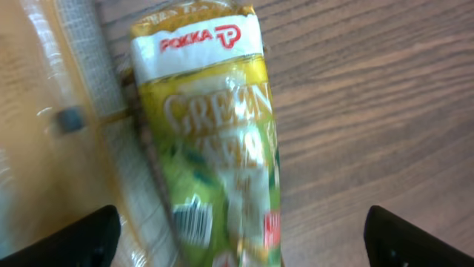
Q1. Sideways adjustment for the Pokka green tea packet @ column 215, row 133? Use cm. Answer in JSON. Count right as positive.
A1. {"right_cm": -0.8}

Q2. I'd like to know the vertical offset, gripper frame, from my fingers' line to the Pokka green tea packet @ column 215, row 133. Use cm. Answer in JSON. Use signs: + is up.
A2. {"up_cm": 3.1}

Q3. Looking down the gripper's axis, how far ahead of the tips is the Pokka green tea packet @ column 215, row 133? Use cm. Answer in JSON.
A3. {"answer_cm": 1.3}

